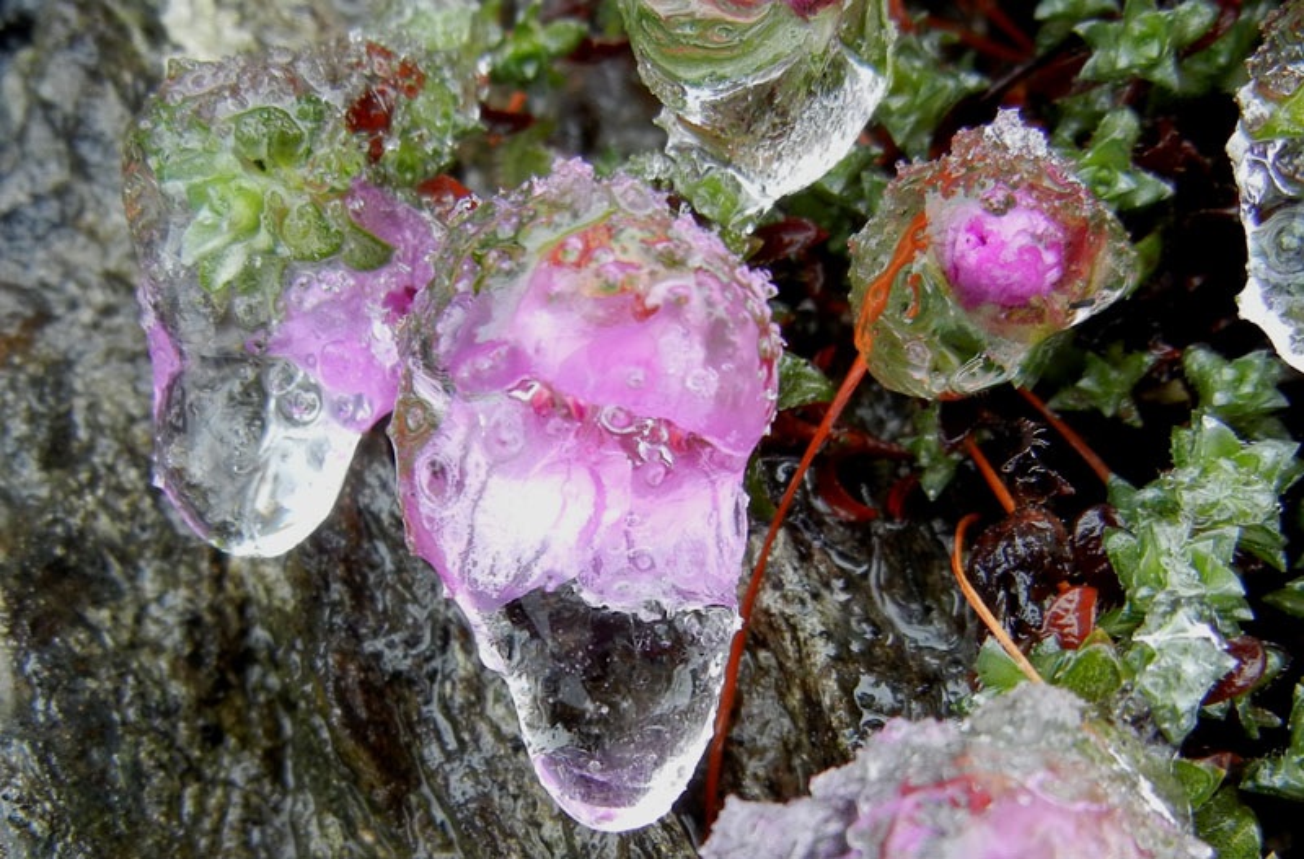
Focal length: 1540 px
How wide is the frozen plant cushion at pixel column 587, row 470 from the gripper's point of view? I need it in inches. Tell me briefly. Answer: I'd estimate 0.5 in.
Whats the length of the frozen plant cushion at pixel column 587, row 470
I need it in inches. Tell me briefly. Answer: Around 1.1 in, longest side.
What is the depth value of the frozen plant cushion at pixel column 587, row 470? I need it in inches. Tell me briefly. Answer: Looks like 2.4 in.
